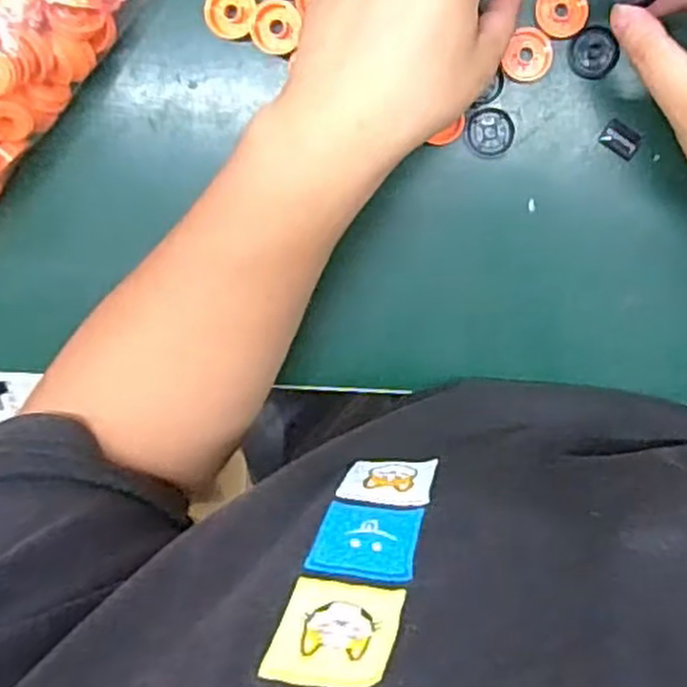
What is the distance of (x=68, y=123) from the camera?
406 mm

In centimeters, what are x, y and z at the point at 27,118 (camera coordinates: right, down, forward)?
(-15.1, -11.1, 38.3)

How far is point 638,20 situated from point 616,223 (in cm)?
11.8

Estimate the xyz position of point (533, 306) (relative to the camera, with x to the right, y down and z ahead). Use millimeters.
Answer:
(103, -20, 393)

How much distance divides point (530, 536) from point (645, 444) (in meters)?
0.092

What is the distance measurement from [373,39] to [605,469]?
203 millimetres

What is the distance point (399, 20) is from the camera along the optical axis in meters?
0.285

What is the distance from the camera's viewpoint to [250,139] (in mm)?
323

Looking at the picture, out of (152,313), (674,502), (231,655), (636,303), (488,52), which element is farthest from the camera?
(636,303)

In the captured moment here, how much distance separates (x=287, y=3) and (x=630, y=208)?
202 millimetres

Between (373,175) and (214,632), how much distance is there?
18.0 centimetres

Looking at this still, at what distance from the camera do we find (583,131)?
1.201ft

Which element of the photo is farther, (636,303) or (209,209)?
(636,303)

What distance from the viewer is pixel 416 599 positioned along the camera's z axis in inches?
9.93

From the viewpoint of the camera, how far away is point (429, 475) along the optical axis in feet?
1.045

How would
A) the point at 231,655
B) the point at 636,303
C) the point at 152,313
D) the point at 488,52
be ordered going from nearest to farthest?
the point at 231,655
the point at 488,52
the point at 152,313
the point at 636,303

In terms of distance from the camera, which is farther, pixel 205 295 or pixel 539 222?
pixel 539 222

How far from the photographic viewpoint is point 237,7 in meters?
0.374

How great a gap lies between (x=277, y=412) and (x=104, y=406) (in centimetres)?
22.2

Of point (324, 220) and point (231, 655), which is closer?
point (231, 655)

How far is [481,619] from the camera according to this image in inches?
9.67

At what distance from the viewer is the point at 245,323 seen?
13.40 inches

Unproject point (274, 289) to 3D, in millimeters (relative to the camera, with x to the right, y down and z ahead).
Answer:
(-29, -25, 338)
